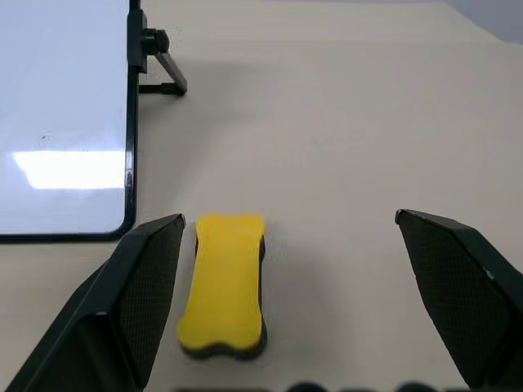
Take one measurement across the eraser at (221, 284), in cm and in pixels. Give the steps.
Real span ≈ 6.3 cm
Edge pixels: (221, 215), (221, 354)
Apparent span = 354 − 215 = 139 px
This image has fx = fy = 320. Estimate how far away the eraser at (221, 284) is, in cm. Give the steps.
Depth = focal length × real span ÷ apparent span = 320 × 6.3 ÷ 139 = 14.5 cm
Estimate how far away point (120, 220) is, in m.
0.159
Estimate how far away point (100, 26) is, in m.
0.181
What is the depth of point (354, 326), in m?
0.140
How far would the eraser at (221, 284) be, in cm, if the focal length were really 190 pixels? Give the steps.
Depth = focal length × real span ÷ apparent span = 190 × 6.3 ÷ 139 = 8.6 cm
